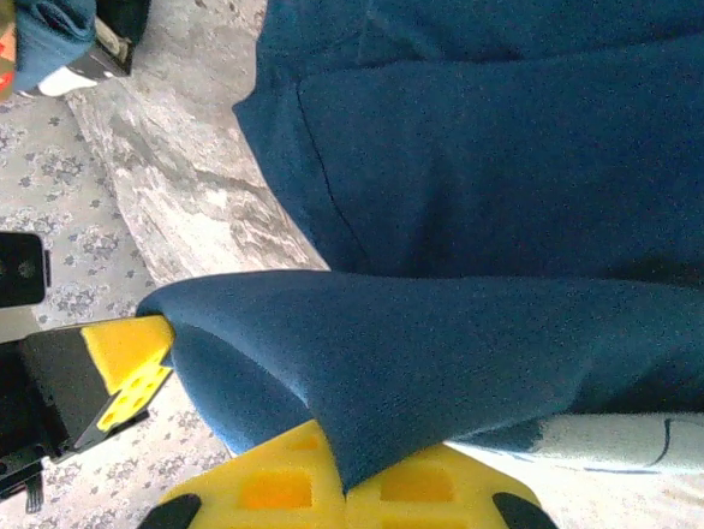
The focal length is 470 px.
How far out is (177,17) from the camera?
0.996ft

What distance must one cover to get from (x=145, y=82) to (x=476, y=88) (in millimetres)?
307

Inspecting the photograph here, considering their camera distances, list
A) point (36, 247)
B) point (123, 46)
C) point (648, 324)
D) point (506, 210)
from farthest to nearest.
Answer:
point (123, 46), point (36, 247), point (506, 210), point (648, 324)

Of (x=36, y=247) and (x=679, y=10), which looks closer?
(x=679, y=10)

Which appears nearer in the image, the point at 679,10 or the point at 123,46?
the point at 679,10

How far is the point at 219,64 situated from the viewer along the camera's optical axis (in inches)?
11.64

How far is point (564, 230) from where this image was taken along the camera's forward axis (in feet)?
0.596

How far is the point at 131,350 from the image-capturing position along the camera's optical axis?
8.68 inches

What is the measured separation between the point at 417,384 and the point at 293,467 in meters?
0.029

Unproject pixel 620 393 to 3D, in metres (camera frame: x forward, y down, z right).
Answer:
(0.130, 0.035, 0.074)

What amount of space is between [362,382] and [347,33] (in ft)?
0.583

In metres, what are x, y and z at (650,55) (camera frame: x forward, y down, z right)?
(0.139, -0.061, 0.088)

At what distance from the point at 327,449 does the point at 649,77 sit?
143 mm

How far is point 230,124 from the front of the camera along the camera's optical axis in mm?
321

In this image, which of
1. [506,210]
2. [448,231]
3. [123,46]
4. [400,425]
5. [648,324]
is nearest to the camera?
[400,425]

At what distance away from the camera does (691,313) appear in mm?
136

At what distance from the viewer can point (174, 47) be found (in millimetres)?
323

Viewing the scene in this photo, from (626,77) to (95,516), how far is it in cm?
88.3

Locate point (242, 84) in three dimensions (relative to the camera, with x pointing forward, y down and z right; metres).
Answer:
(0.289, -0.112, -0.068)

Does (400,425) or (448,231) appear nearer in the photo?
(400,425)

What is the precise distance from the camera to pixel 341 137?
238 mm

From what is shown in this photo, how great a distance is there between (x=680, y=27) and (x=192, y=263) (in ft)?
1.550

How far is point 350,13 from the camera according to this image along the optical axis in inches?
8.07
